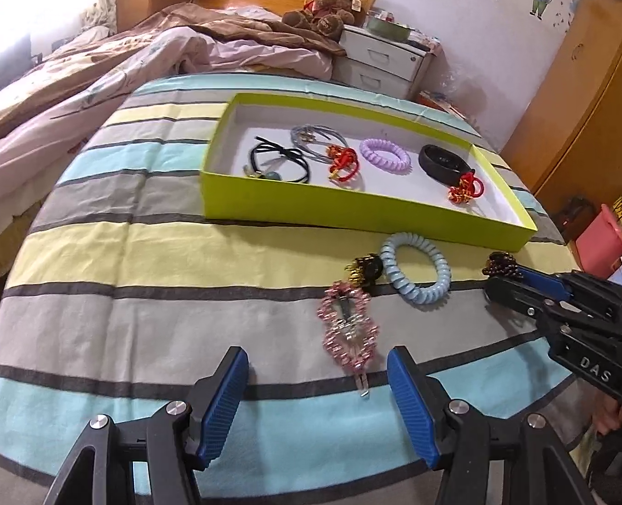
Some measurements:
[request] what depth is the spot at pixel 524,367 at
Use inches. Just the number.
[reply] 5.6
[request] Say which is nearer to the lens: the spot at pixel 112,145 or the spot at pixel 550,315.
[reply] spot at pixel 550,315
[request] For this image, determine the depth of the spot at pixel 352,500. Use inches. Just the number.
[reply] 3.3
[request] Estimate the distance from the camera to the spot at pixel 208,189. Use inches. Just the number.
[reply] 5.9
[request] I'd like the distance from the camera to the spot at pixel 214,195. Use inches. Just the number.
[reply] 6.1
